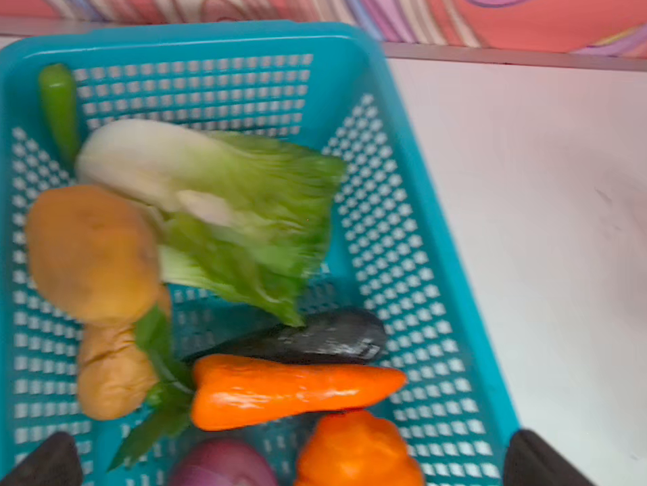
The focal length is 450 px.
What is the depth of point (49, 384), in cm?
25.0
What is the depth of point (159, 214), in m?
0.273
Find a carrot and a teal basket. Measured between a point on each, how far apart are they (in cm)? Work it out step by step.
Carrot: pixel (249, 390), depth ≈ 26.4 cm
Teal basket: pixel (298, 82), depth ≈ 35.8 cm
Difference in the image plane ≈ 19.2 cm
Depth difference = 35.8 − 26.4 = 9.4 cm
Distance = √(difference in the image plane² + depth difference²) = √(19.2² + 9.4²) = 21.4 cm
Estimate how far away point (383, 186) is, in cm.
32.5
